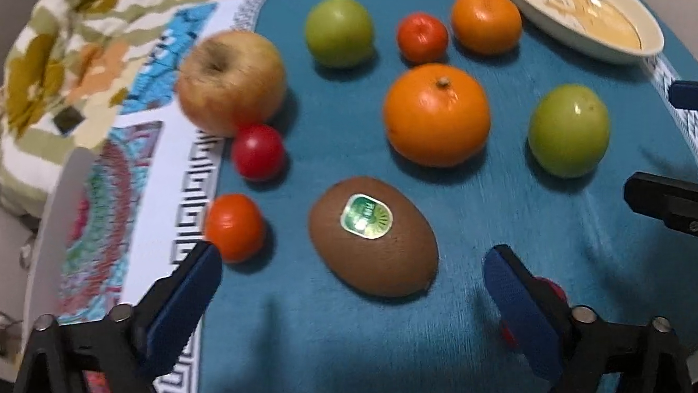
<question>Someone behind the camera is looking at the green round fruit @ (570, 123). Which way should they turn their head to see the kiwi, right or left?</question>
<answer>left</answer>
<question>In which direction, leftward or rightward from the camera, would a sideways sweep of the green round fruit @ (570, 123) bring it into contact with the kiwi?</question>
<answer>leftward</answer>
